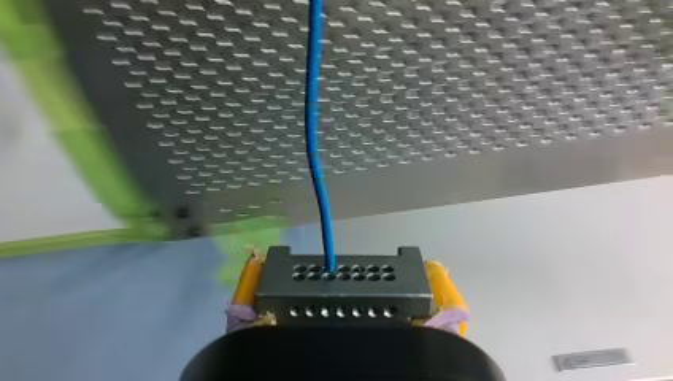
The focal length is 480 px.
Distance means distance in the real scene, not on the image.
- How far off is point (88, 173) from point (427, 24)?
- 31.4 cm
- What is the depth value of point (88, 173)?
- 42.5 cm
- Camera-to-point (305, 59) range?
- 34.4 cm
